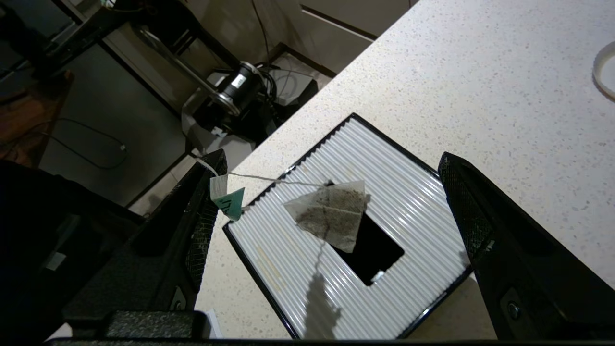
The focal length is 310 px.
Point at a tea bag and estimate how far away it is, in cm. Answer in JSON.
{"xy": [325, 212], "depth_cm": 20.1}
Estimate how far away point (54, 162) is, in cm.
135.6
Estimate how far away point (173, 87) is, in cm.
153.6
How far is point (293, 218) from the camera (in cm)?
20.8
